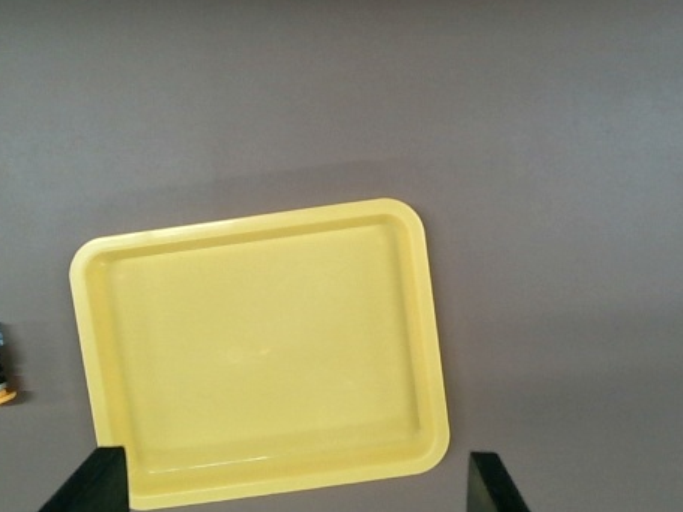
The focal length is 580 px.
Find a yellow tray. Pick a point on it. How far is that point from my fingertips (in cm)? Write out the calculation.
Where the fingertips would meet: pixel (304, 463), depth ≈ 16.4 cm
Yellow tray: pixel (261, 346), depth ≈ 57.0 cm
Ahead = object depth - fingertip depth = 57.0 - 16.4 = 40.6 cm
Right of the fingertips ≈ -6.9 cm
Down from the fingertips ≈ 3.3 cm
Distance = sqrt(ahead^2 + right^2 + down^2) = sqrt(40.6^2 + (-6.9)^2 + 3.3^2) = 41.3 cm
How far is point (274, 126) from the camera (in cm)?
56.0
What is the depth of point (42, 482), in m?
0.580
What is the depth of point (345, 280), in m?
0.567
